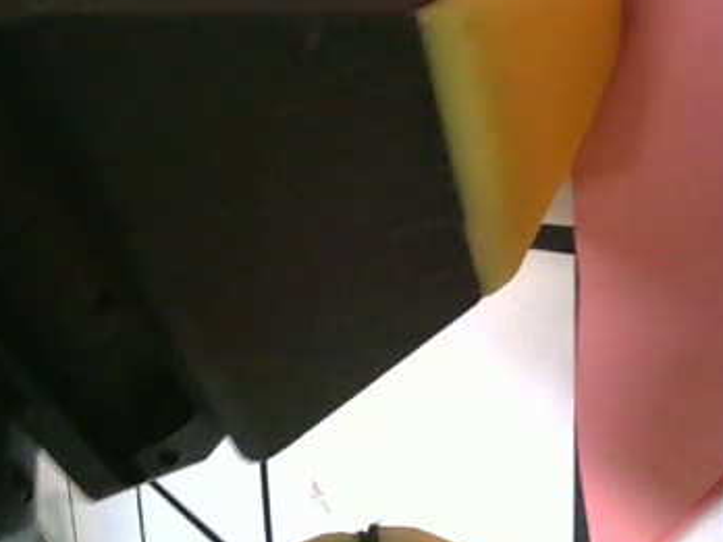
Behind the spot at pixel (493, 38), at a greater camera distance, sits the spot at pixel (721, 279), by 0.021 m.
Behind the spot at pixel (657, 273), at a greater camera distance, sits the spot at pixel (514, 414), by 0.025 m.
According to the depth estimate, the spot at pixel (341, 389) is 0.094 m from the camera.
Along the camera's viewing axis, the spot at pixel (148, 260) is 0.076 m out.
